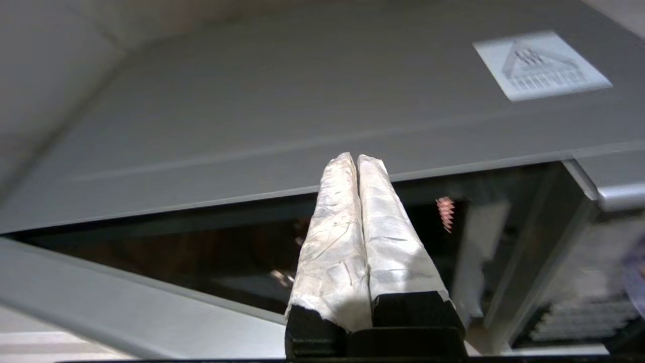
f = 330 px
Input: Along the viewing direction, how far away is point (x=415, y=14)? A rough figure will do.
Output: ~35 centimeters
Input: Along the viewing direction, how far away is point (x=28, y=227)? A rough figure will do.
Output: ~19 centimeters
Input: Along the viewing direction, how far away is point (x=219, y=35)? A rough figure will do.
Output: ~40 centimeters
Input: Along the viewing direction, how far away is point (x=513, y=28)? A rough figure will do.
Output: ~29 centimeters
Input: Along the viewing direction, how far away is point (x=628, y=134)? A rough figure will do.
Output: ~18 centimeters
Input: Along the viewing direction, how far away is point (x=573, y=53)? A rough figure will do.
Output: ~25 centimeters
